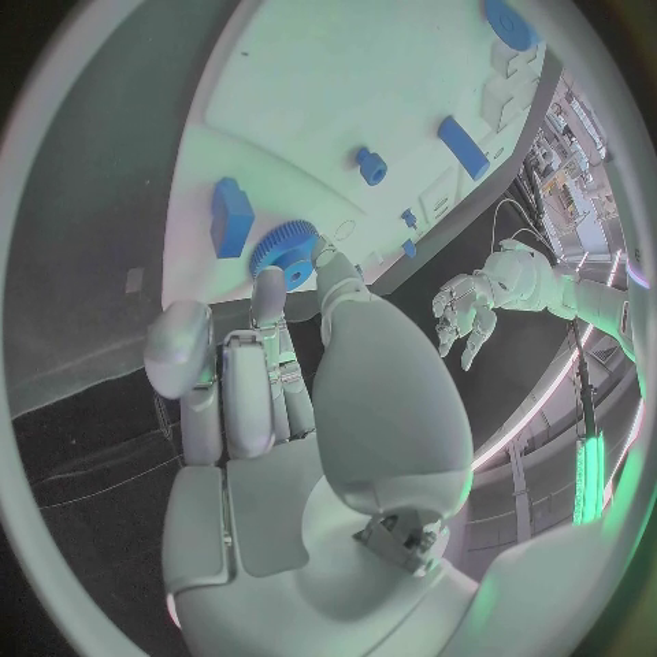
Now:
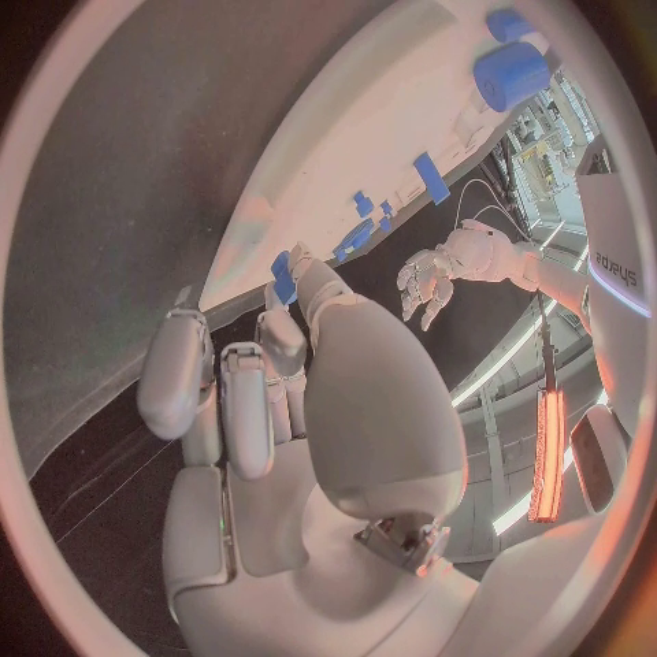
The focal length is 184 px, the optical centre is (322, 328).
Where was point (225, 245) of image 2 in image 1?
[172, 211]
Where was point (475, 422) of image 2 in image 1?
[503, 479]
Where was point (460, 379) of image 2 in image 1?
[489, 434]
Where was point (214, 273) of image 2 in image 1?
[168, 255]
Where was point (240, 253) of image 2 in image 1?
[198, 231]
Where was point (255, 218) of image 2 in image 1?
[205, 168]
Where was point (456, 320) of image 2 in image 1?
[486, 368]
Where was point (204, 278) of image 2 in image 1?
[160, 263]
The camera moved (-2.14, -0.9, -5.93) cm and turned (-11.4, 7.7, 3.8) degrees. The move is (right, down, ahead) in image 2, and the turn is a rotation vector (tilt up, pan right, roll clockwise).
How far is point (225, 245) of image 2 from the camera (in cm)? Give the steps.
Same point in image 1: (172, 211)
Lens distortion: too large to triangulate
Depth by eye ≈ 10.4 cm
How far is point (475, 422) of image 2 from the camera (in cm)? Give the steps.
Same point in image 1: (503, 479)
Lens distortion: too large to triangulate
Depth by eye ≈ 197.0 cm
